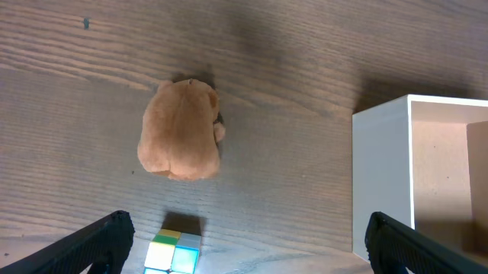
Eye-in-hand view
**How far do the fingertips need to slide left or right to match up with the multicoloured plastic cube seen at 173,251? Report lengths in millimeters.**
I'd say 75 millimeters left.

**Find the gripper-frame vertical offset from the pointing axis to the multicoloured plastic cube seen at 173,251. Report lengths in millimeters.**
Move 145 millimeters down.

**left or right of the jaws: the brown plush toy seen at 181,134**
Left, no doubt.

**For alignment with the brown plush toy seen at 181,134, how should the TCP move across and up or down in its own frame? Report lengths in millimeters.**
Shift 60 millimeters left and 27 millimeters down.

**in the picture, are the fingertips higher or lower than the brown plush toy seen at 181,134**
In the picture, the fingertips appear lower than the brown plush toy seen at 181,134.

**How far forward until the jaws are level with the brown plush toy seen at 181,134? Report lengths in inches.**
Approximately 5.4 inches.

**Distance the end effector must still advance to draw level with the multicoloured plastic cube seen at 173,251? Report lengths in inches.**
Approx. 4.1 inches.

